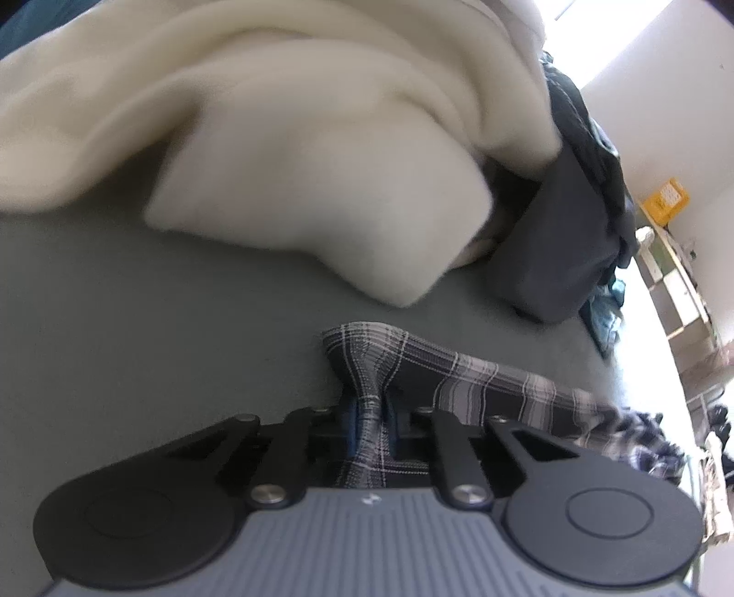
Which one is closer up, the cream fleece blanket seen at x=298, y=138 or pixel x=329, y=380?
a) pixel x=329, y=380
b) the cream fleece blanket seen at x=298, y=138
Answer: b)
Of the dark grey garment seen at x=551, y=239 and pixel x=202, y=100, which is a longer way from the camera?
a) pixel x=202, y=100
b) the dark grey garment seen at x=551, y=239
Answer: b)
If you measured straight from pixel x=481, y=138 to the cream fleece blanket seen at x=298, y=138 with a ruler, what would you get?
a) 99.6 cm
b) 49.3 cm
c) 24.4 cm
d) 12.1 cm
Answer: d)
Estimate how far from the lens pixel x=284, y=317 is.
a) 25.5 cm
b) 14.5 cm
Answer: b)
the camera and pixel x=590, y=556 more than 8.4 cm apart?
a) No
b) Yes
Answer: a)
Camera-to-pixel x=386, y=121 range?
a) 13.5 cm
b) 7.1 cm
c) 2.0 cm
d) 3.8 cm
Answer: a)
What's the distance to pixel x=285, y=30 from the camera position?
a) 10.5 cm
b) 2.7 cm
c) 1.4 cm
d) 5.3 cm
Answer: a)
